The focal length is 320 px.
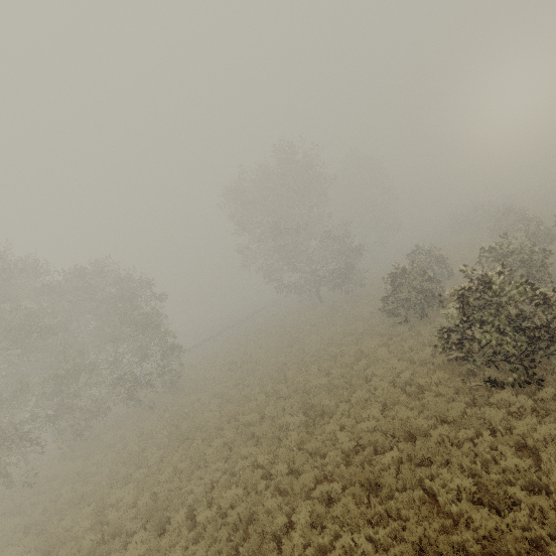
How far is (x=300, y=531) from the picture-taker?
7.58m

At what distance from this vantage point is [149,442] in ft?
55.0

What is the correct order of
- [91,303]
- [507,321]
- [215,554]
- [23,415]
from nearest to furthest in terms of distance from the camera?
[215,554] → [507,321] → [23,415] → [91,303]

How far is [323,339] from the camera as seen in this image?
72.8 feet

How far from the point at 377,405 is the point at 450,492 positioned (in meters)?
4.41

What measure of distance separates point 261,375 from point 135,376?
899 cm

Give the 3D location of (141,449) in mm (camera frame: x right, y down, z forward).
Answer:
(-7377, 9256, 17092)

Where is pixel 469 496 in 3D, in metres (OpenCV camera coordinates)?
(4.19, 4.79, 7.20)

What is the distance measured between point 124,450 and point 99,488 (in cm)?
385

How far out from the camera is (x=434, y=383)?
12359 mm

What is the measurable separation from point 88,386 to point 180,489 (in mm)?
11762

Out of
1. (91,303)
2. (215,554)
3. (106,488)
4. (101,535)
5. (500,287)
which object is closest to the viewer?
(215,554)

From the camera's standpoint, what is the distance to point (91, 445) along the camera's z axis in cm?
2094

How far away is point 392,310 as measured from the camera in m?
20.2

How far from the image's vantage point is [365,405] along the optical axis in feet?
41.5

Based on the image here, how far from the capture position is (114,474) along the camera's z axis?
1479cm

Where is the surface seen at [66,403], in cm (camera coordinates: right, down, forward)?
(-1343, 797, 2001)

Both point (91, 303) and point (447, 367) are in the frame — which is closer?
point (447, 367)

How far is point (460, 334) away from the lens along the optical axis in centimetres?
1093

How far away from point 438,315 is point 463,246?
74.5 ft

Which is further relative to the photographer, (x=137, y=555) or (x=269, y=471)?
(x=269, y=471)

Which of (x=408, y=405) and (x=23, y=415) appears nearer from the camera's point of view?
(x=408, y=405)
